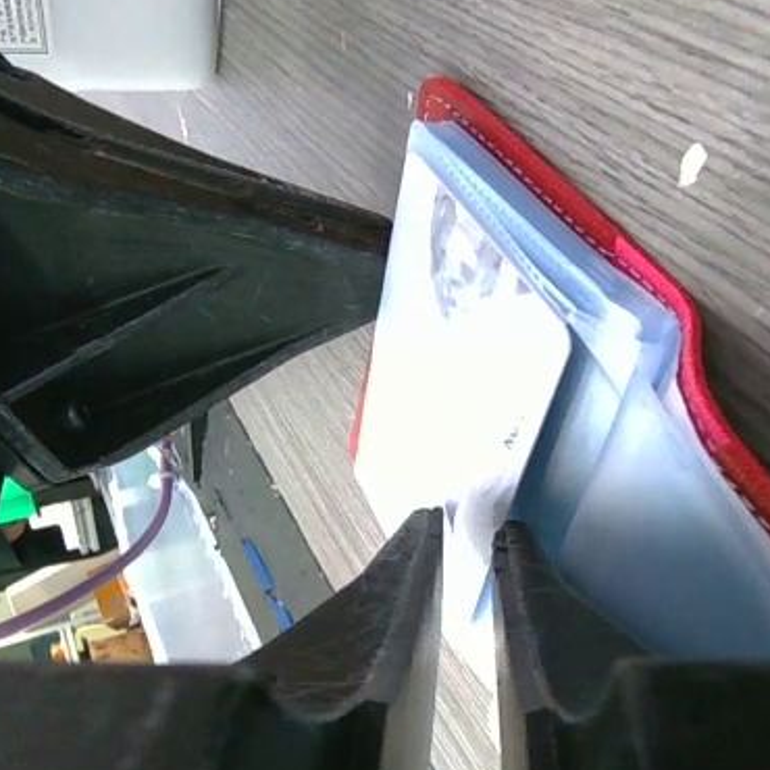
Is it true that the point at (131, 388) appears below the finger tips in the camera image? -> no
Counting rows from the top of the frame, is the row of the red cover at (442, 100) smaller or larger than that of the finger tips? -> smaller
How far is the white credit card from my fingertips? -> 3.2 centimeters
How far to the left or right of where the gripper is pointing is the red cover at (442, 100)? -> 0.5 centimeters left
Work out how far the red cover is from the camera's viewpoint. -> 15.3 centimeters
